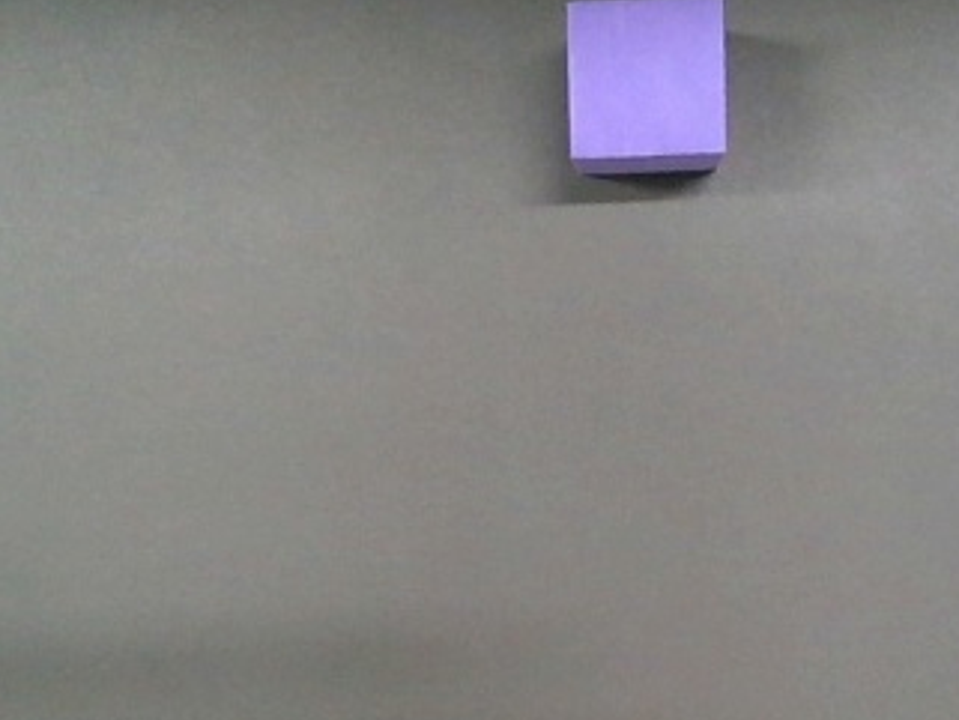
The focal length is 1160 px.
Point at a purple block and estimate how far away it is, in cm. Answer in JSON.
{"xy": [643, 55], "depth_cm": 44.8}
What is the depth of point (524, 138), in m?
0.510
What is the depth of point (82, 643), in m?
0.565
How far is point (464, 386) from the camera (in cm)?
53.0
